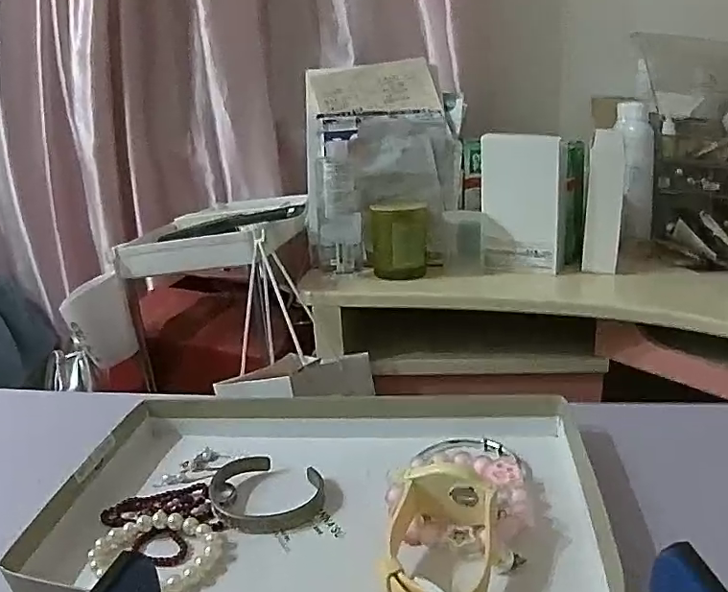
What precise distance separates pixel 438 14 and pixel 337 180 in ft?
1.417

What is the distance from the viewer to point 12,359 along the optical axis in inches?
42.60

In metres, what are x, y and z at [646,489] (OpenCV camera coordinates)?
(0.163, 0.108, 0.300)

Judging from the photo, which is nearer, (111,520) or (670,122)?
(111,520)

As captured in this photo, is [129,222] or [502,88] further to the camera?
[129,222]

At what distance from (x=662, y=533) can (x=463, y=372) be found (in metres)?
0.489

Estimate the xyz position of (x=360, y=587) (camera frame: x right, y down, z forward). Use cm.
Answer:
(-0.3, 13.5, 25.3)

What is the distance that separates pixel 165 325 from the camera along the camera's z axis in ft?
2.638

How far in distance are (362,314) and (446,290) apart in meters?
0.124

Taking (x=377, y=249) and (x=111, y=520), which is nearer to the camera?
(x=111, y=520)

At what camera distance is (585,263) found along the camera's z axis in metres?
0.779

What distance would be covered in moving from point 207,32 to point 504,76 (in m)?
0.540

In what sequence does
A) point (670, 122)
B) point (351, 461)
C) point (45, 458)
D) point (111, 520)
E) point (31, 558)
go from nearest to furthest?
1. point (31, 558)
2. point (111, 520)
3. point (351, 461)
4. point (45, 458)
5. point (670, 122)

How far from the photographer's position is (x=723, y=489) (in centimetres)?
28.8

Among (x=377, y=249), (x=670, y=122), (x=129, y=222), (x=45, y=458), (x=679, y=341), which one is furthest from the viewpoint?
(x=129, y=222)

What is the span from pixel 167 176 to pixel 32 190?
0.322 meters

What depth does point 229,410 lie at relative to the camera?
400 mm

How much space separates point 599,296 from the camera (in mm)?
695

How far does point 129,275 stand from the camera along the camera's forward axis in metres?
0.741

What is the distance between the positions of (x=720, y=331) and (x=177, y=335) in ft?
2.295

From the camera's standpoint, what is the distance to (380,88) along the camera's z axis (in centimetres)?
87.1

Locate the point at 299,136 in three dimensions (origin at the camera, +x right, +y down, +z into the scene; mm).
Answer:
(-121, -298, 1073)

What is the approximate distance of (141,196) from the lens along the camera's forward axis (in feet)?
3.550
